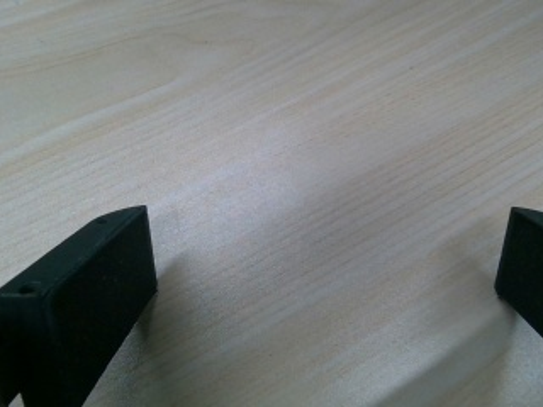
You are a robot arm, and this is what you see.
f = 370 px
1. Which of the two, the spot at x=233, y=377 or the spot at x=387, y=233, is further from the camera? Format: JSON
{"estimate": "spot at x=387, y=233"}
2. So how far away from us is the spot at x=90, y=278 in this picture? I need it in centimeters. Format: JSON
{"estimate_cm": 7.3}
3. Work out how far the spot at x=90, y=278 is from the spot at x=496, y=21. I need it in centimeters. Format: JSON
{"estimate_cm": 22.1}
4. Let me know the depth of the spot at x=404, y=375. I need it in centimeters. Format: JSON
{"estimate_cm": 10.9}
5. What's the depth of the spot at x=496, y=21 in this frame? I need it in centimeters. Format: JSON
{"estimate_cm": 18.7}
